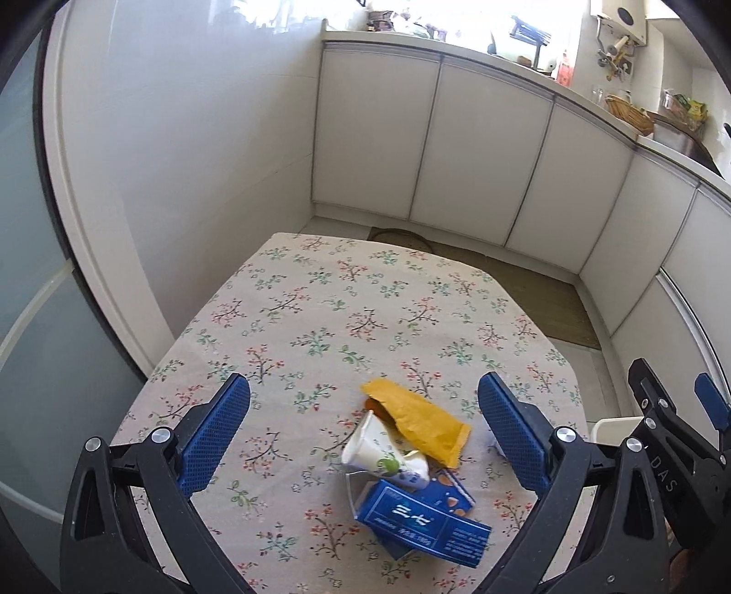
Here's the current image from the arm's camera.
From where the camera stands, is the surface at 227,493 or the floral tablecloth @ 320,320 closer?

the surface at 227,493

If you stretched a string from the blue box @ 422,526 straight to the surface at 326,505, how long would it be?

0.106 metres

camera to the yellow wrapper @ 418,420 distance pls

0.271 metres

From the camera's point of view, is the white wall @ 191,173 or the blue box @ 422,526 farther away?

the white wall

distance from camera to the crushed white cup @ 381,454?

0.213 metres

